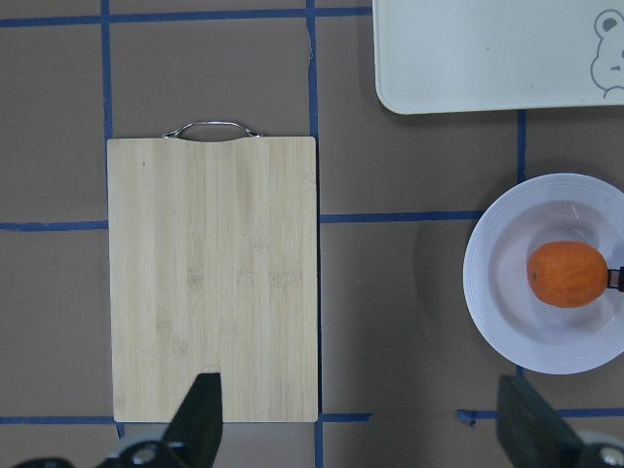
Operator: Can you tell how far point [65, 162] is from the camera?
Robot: 54 centimetres.
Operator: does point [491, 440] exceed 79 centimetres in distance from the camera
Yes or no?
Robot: No.
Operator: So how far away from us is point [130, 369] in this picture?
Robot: 54 centimetres.
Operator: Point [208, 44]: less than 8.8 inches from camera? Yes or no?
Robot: No.
